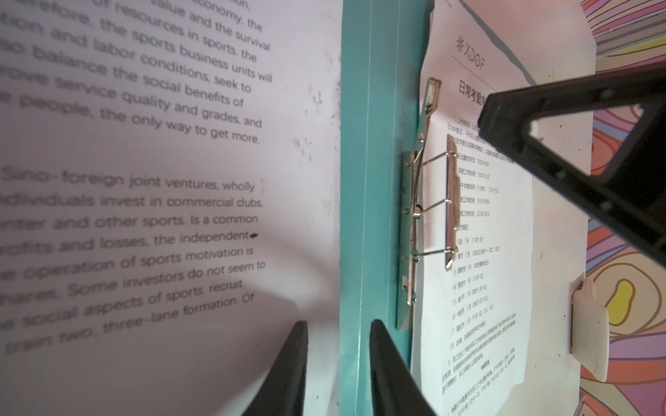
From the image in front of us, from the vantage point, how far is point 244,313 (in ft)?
0.282

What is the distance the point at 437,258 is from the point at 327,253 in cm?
8.7

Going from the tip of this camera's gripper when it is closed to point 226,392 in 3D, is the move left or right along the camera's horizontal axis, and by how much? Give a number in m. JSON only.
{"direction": "left", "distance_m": 0.038}

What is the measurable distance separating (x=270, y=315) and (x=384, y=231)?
69mm

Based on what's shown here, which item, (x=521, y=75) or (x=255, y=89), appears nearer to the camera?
(x=255, y=89)

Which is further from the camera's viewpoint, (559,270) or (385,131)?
(559,270)

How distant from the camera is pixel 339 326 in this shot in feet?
0.366

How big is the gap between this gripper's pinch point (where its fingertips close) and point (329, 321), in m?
0.014

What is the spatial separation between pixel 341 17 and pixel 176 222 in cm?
10.5

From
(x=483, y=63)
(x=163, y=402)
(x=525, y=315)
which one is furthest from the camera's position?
(x=525, y=315)

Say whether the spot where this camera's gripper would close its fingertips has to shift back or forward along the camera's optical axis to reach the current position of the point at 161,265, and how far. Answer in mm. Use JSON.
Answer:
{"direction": "back", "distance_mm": 23}

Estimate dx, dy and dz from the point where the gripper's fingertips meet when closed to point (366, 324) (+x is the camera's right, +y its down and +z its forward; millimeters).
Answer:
(18, 8, 28)

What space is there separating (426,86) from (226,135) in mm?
122

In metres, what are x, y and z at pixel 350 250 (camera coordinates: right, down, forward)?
(0.008, 0.021, 0.114)

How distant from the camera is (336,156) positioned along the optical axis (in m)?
0.107

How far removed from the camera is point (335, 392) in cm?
11.1

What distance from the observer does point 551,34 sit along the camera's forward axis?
0.973 feet

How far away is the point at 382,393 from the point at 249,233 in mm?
65

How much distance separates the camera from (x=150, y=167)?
0.226 feet

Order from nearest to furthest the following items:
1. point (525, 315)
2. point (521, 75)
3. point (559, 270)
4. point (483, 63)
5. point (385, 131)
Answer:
point (385, 131), point (483, 63), point (521, 75), point (525, 315), point (559, 270)

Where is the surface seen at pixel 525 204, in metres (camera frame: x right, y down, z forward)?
(0.206, 0.001, 0.251)

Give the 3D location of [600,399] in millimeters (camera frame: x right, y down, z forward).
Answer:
(585, 403, 512)

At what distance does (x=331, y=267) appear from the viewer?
4.25 inches

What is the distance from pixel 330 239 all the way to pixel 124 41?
0.091 metres

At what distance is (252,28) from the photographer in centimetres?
8.4

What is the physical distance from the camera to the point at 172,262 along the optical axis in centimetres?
7.3

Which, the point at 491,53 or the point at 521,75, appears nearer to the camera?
the point at 491,53
